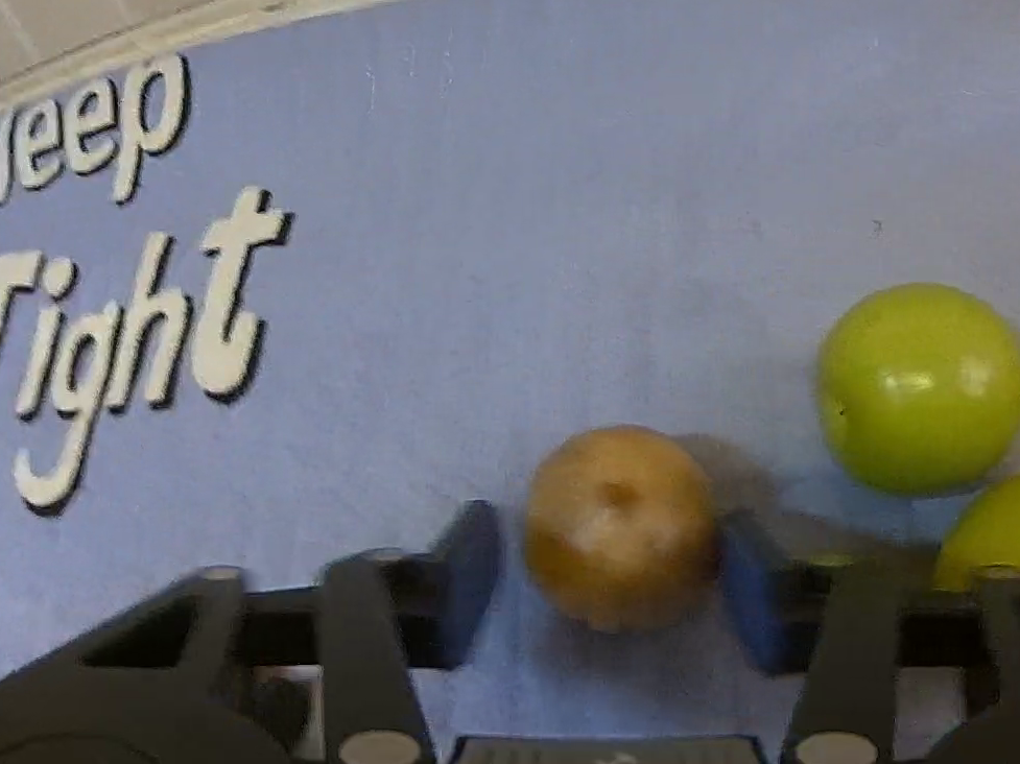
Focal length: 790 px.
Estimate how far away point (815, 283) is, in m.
0.21
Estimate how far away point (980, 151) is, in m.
0.23
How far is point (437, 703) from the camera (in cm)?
15.9
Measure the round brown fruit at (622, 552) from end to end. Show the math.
True size ≈ 3.7 cm
Edge pixels: (622, 426), (622, 628)
Size in the image = 628 − 426 = 202 px
